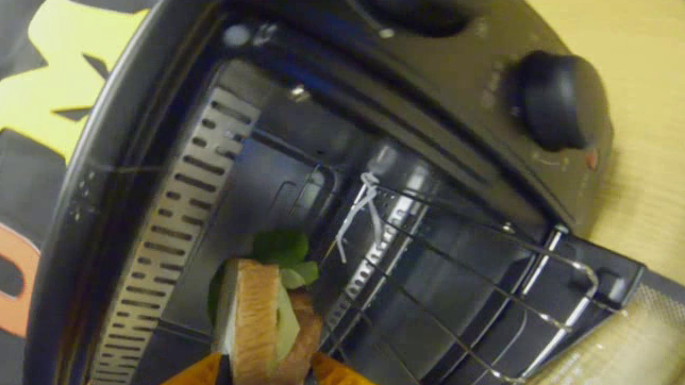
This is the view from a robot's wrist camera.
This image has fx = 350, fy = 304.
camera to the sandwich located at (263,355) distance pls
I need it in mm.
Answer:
113 millimetres
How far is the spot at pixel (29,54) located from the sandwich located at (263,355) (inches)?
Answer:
32.3 inches
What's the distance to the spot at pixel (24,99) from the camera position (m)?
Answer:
0.472 metres
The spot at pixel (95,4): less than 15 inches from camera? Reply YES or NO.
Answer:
NO
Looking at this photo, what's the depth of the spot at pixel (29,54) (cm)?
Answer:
45.9 centimetres
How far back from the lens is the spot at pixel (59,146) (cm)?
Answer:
50.5 centimetres
